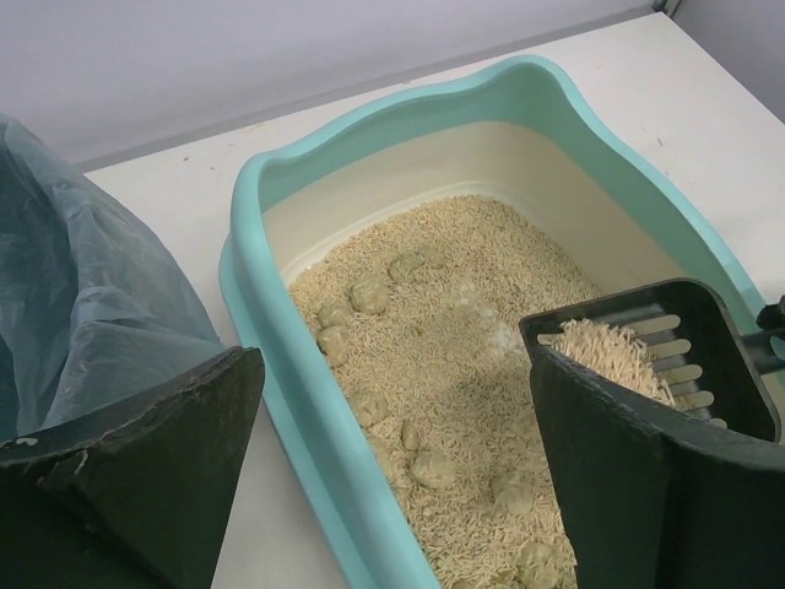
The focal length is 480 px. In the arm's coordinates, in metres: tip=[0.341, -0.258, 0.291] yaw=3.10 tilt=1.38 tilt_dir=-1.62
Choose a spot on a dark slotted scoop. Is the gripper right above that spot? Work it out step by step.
Dark slotted scoop: at (724, 362)
Where the gripper would land: (375, 481)
Error right in the picture ≈ 0.185 m
Error up in the picture ≈ 0.042 m
Picture right, in the arm's axes = (cos(yaw), sin(yaw)) = (cos(3.10), sin(3.10)) = (-0.999, 0.042)
Picture up, in the arm's axes = (-sin(yaw), cos(yaw)) = (-0.042, -0.999)
Move = error right × picture right + error up × picture up = 0.185 × (-0.999, 0.042) + 0.042 × (-0.042, -0.999) = (-0.187, -0.034) m
Goal = tip + move = (0.341, -0.258) + (-0.187, -0.034) = (0.154, -0.292) m
Distance to move = √((-0.187)² + (-0.034)²) = 0.190 m
Lined up (within 0.02 m)? 0.190 ≥ 0.02, so no
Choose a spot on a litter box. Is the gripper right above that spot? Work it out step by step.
Litter box: at (510, 134)
Where the gripper would land: (375, 481)
Error right in the picture ≈ 0.112 m
Error up in the picture ≈ 0.289 m
Picture right, in the arm's axes = (cos(yaw), sin(yaw)) = (cos(3.10), sin(3.10)) = (-0.999, 0.042)
Picture up, in the arm's axes = (-sin(yaw), cos(yaw)) = (-0.042, -0.999)
Move = error right × picture right + error up × picture up = 0.112 × (-0.999, 0.042) + 0.289 × (-0.042, -0.999) = (-0.124, -0.284) m
Goal = tip + move = (0.341, -0.258) + (-0.124, -0.284) = (0.217, -0.542) m
Distance to move = √((-0.124)² + (-0.284)²) = 0.310 m
Lined up (within 0.02 m)? 0.310 ≥ 0.02, so no
